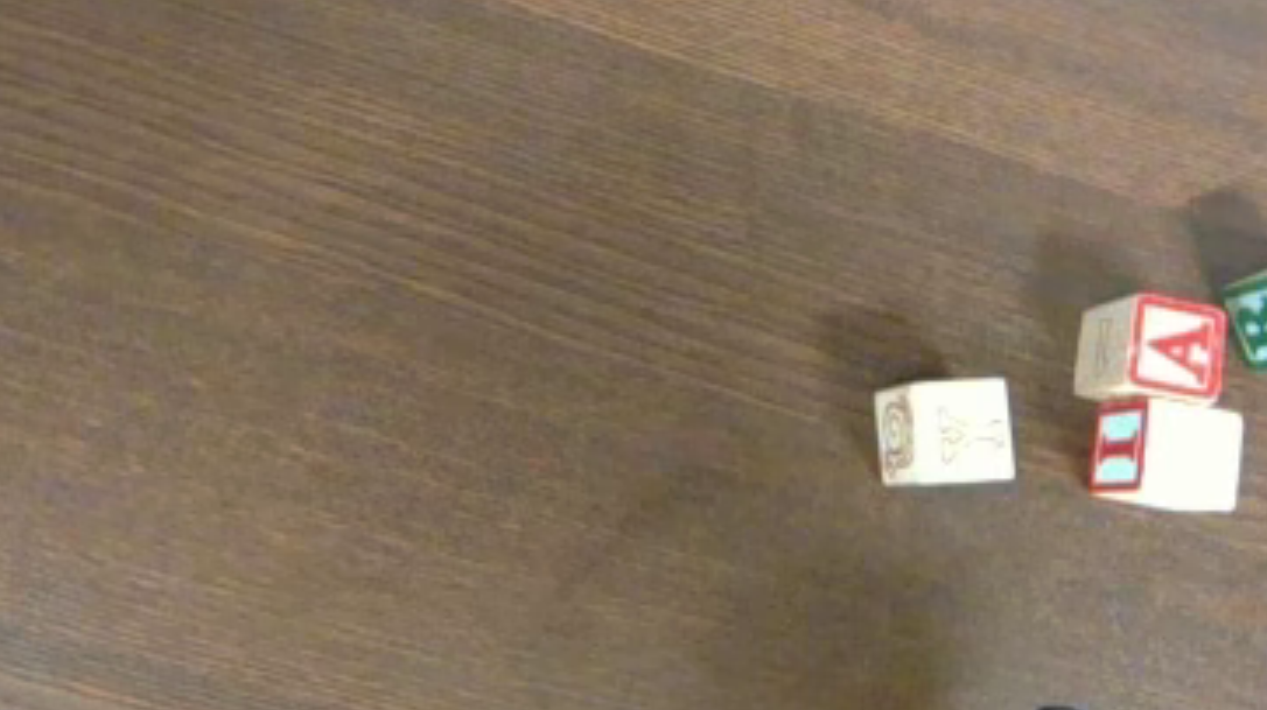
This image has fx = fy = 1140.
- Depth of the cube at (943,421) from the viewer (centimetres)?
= 34.1
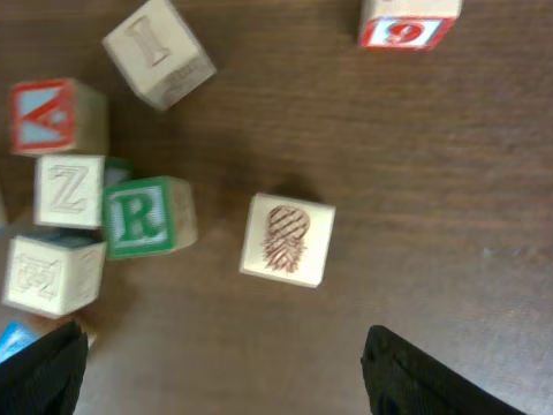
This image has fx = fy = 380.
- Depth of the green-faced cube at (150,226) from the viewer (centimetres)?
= 15.3
